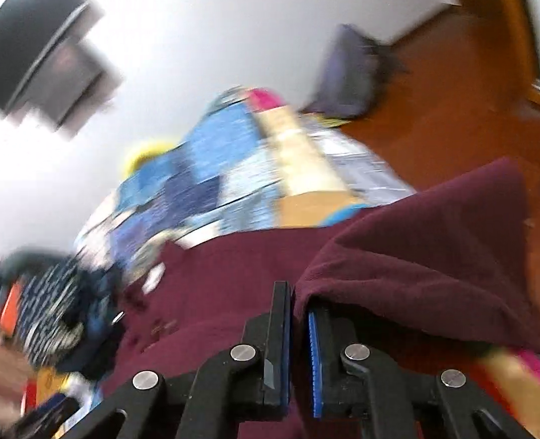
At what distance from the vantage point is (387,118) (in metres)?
1.24

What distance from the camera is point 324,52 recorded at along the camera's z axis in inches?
58.60

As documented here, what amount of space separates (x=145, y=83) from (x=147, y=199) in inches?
33.17

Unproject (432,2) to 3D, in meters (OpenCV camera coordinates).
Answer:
(1.005, -1.384, 1.404)

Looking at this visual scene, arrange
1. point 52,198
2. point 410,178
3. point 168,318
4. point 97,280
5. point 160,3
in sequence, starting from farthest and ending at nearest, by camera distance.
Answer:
point 52,198 → point 160,3 → point 410,178 → point 97,280 → point 168,318

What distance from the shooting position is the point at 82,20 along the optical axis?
105.2 cm

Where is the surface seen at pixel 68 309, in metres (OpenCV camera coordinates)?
(-0.407, 0.179, 0.507)

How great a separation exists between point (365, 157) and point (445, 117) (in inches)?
25.33

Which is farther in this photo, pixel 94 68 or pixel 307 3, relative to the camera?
pixel 307 3

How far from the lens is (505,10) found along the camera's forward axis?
3.279 ft

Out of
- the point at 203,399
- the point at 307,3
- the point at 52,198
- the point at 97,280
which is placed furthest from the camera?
the point at 52,198

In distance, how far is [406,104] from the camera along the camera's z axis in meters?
1.22

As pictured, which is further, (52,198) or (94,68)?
(52,198)

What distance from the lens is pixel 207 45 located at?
1320mm

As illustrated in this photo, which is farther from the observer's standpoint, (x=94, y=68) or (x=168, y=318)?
(x=94, y=68)

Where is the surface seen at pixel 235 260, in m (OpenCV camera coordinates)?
(-0.041, 0.049, 0.364)

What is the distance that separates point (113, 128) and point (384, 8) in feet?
5.37

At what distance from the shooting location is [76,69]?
111.8 cm

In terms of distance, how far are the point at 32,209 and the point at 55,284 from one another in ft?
4.25

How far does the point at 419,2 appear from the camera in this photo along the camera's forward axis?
139.7cm

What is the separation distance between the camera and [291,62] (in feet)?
4.85

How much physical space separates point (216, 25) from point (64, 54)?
75.0 cm

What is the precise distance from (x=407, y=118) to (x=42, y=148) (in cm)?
182.1
